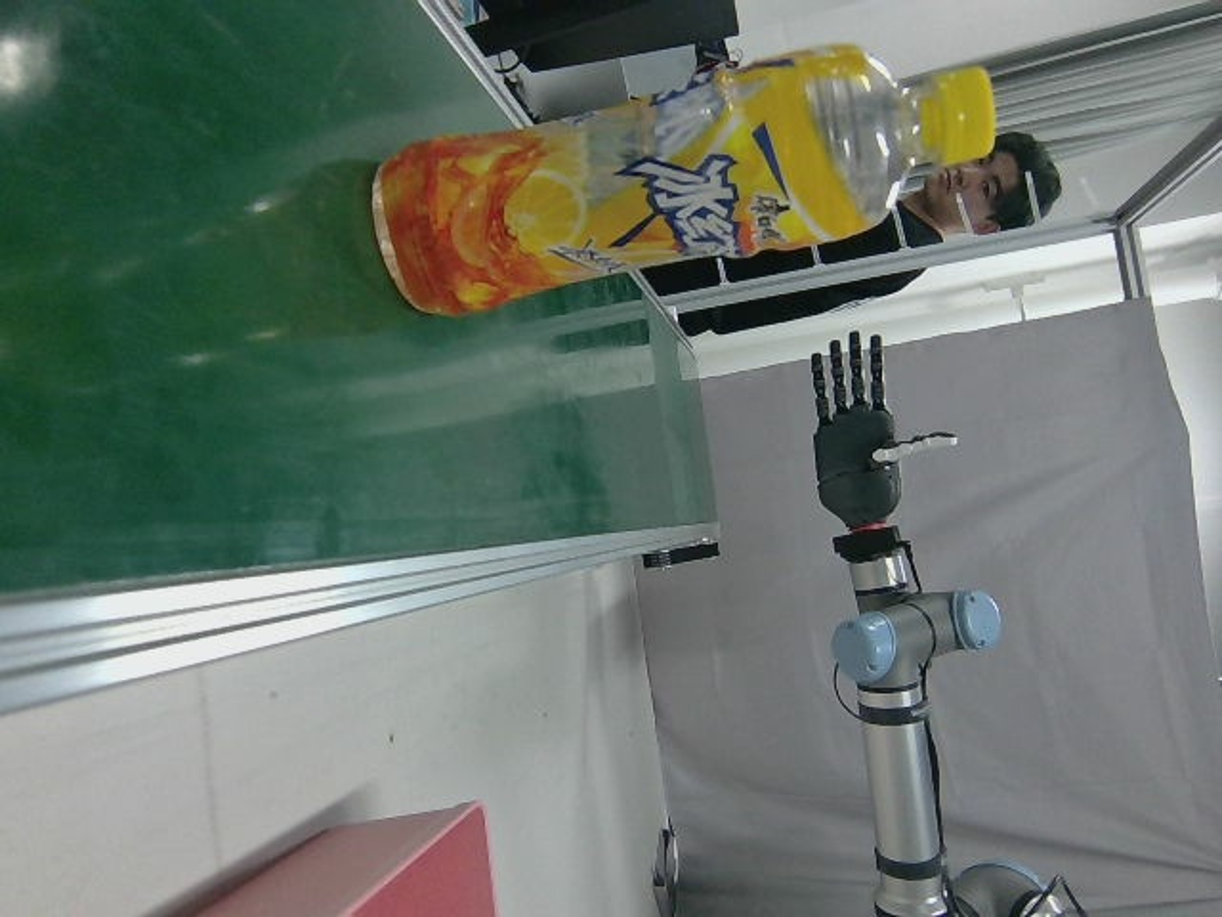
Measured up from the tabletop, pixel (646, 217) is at 10cm.
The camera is 13cm above the tabletop.
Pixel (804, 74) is 15cm above the tabletop.
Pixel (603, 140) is 8cm above the tabletop.
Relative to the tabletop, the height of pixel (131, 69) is 0cm.
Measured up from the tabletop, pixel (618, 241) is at 8cm.
